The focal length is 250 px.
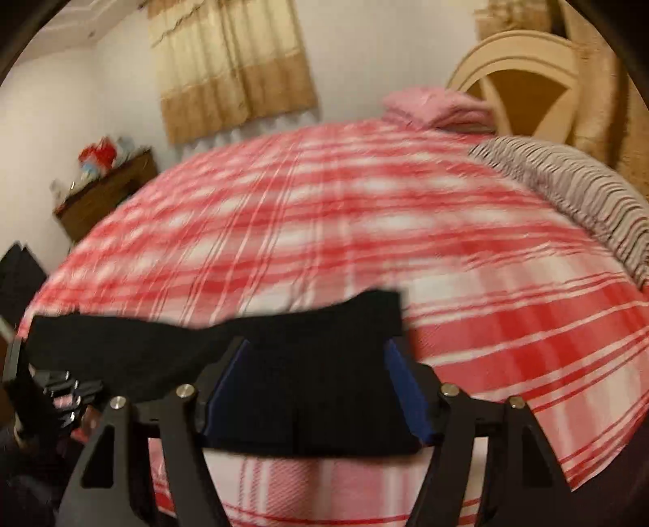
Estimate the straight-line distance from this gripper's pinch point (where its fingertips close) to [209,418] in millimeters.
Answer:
77

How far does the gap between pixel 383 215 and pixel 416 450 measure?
34.1 cm

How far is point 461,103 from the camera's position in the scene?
0.73 m

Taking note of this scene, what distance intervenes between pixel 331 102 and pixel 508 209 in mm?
2095

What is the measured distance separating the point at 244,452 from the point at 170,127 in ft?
9.27

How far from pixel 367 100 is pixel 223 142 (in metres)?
1.45

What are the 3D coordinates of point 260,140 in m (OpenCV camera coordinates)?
(-0.308, -0.746, 1.194)

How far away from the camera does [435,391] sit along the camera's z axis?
69mm

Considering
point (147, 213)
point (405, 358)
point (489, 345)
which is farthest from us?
point (147, 213)

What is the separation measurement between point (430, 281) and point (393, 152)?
0.57 metres

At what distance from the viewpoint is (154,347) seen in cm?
24.6

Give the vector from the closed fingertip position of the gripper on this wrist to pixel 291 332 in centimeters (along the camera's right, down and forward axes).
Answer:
(-2.3, 1.3, 8.7)

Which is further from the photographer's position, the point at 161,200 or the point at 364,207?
the point at 161,200

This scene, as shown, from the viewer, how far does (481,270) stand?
0.713ft

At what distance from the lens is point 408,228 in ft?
1.10

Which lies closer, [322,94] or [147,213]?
[147,213]

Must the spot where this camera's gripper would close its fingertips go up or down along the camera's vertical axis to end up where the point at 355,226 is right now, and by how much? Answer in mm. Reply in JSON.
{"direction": "up", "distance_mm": 113}

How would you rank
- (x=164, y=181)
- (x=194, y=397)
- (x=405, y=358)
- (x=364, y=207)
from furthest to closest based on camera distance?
(x=164, y=181), (x=364, y=207), (x=405, y=358), (x=194, y=397)

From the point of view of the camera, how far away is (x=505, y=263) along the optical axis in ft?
0.70

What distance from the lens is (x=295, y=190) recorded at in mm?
526

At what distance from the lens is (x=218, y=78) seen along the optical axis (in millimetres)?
1595

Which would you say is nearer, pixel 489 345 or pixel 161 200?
pixel 489 345

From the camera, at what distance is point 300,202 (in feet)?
1.55

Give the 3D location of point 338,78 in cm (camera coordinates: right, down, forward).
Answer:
(19.6, -174.0, 166.3)

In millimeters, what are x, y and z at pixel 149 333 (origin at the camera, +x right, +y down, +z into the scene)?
(-218, 74, 265)

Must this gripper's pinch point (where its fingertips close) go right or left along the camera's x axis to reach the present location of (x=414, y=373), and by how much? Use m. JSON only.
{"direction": "right", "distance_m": 0.034}

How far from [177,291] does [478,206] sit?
1.695 feet
